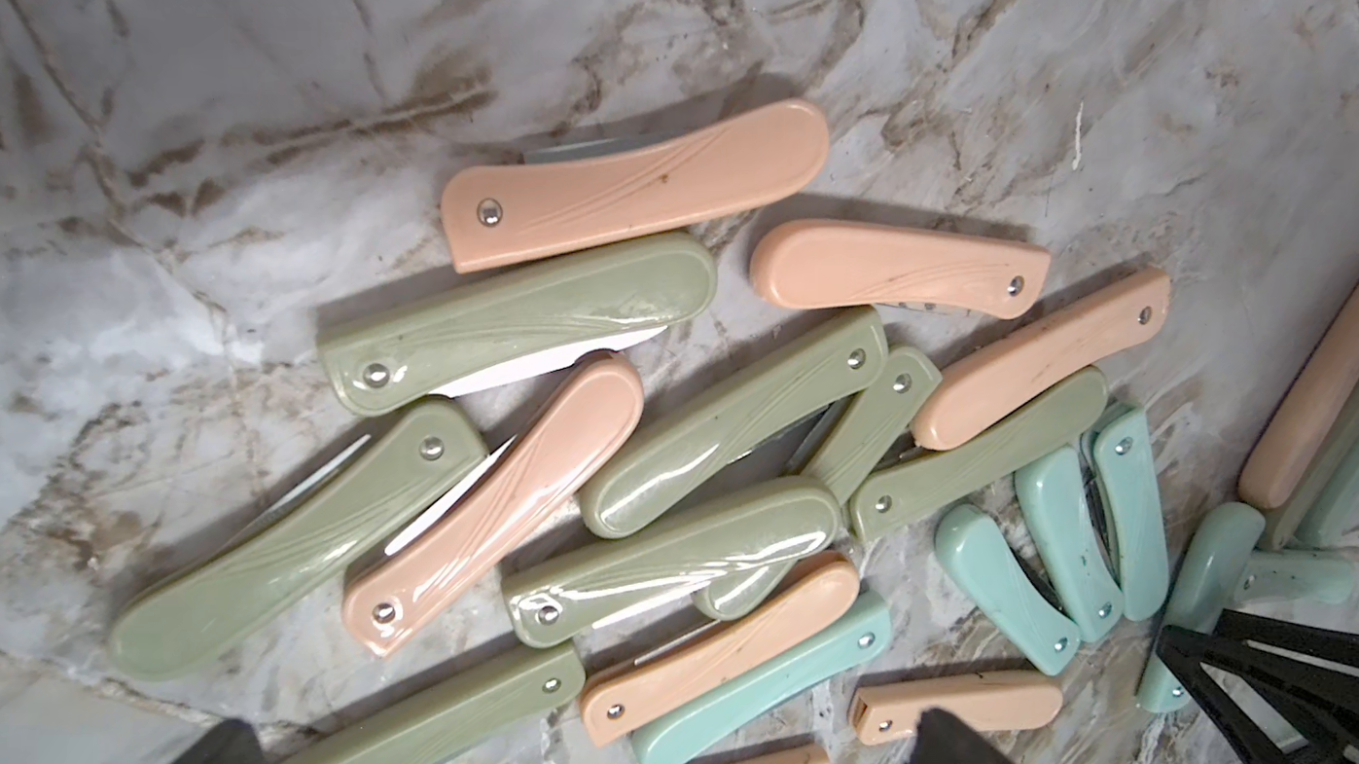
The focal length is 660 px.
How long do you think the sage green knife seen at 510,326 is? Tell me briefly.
My estimate is 9.6 cm.
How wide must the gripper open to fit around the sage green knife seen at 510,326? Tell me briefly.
About 2.6 cm.
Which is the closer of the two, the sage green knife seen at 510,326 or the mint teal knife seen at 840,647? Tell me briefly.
Going with the sage green knife.
